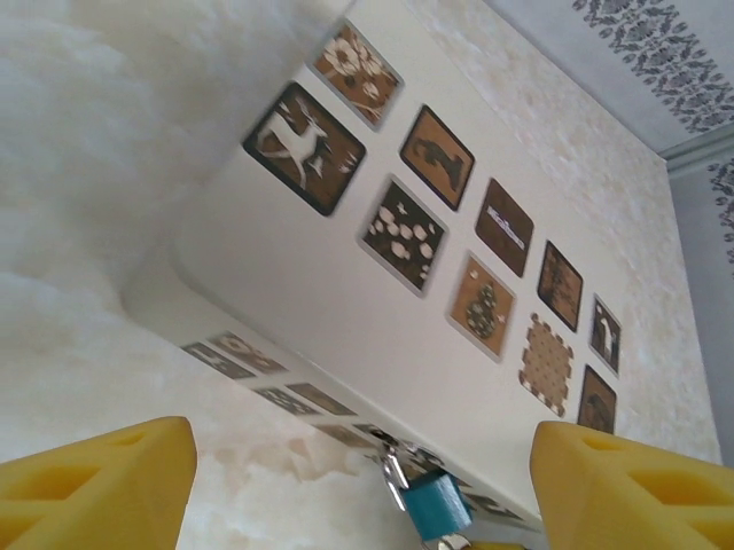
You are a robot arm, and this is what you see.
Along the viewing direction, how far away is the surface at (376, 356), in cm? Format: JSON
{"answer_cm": 15.9}

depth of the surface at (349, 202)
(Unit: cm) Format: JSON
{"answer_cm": 16.7}

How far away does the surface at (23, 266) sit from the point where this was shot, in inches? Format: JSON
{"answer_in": 6.8}

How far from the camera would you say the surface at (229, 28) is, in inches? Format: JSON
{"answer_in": 10.1}

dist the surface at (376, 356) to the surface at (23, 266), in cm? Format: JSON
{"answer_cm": 14.0}

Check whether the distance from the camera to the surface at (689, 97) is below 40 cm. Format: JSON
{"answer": false}

